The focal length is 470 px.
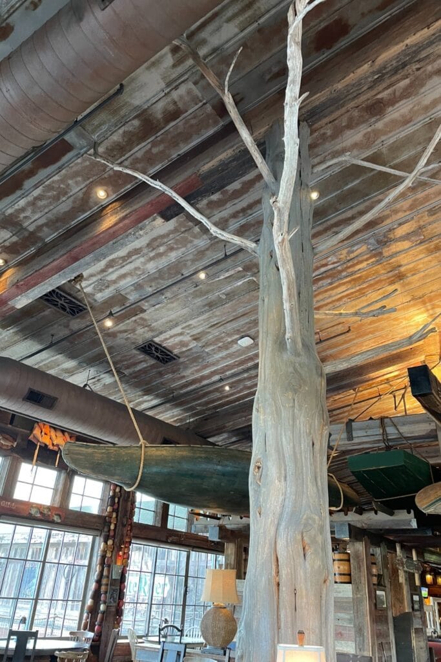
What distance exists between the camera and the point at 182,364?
584 cm

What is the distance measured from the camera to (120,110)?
10.2 feet

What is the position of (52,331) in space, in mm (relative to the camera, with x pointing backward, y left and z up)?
(-4961, 1765, -3)

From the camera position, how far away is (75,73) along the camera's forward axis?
2.24m

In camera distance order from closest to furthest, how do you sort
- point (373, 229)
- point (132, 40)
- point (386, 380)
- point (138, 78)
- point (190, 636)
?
1. point (132, 40)
2. point (138, 78)
3. point (373, 229)
4. point (386, 380)
5. point (190, 636)

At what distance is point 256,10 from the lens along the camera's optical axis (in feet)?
8.84

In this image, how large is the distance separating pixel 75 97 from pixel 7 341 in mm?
3305

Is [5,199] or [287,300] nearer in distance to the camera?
[287,300]

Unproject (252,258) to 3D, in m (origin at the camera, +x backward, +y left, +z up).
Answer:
(-4.29, -0.29, 0.66)

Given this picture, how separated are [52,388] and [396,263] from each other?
11.7 feet

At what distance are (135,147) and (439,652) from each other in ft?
45.0

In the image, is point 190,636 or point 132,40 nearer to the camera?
point 132,40

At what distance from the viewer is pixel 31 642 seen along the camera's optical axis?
591 cm

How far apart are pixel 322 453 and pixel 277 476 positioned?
0.24m

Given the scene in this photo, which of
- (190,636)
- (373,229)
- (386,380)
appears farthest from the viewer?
(190,636)

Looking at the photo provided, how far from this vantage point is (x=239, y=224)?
12.9 ft

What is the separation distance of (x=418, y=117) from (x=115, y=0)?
2242 mm

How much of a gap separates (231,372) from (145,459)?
10.4ft

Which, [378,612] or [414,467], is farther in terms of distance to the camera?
[378,612]

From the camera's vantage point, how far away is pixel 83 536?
7.34m

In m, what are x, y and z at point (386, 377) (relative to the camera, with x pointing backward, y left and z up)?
(-6.91, -2.43, -0.69)

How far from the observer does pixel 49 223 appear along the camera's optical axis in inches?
149

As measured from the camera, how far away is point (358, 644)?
6949 mm
